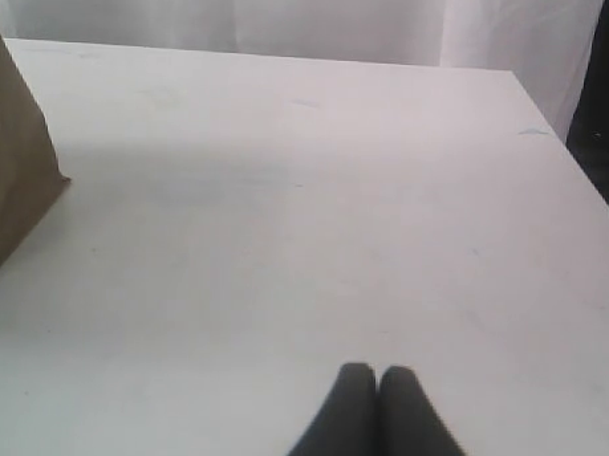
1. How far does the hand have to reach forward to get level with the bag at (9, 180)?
28 centimetres
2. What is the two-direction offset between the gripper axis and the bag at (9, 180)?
22 centimetres to the left / 3 centimetres down
